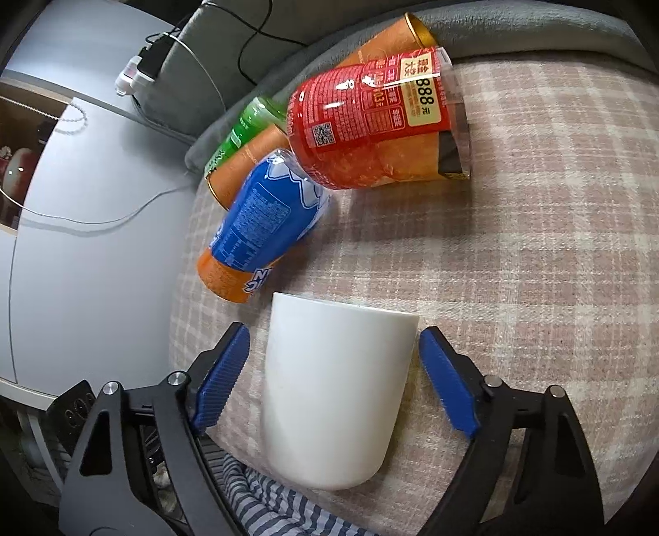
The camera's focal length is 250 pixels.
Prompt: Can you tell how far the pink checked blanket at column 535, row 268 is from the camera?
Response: ~4.0 inches.

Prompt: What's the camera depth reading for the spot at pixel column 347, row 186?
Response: ~6.0 inches.

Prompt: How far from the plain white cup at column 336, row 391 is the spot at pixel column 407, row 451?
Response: ~3.1 inches.

